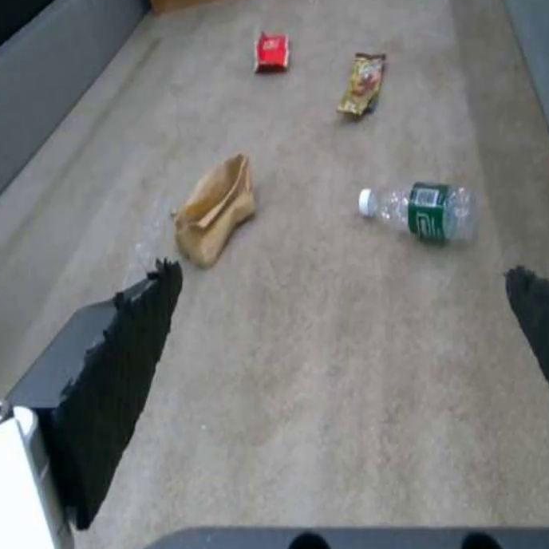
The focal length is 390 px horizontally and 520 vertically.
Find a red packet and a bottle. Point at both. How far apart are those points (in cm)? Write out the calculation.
Red packet: pixel (272, 46), depth ~ 104.5 cm
Bottle: pixel (437, 212), depth ~ 54.6 cm
Difference across the image ~ 49.3 cm
Depth difference = 104.5 - 54.6 = 49.9 cm
Straight-line distance = sqrt(difference across the image**2 + depth difference**2) = sqrt(49.3**2 + 49.9**2) = 70.1 cm
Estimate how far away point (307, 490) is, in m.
0.438
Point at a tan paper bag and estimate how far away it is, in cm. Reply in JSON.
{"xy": [222, 202], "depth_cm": 67.8}
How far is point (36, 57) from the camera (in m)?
1.063
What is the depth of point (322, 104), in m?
0.888
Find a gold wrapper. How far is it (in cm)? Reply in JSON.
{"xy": [360, 98], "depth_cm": 84.2}
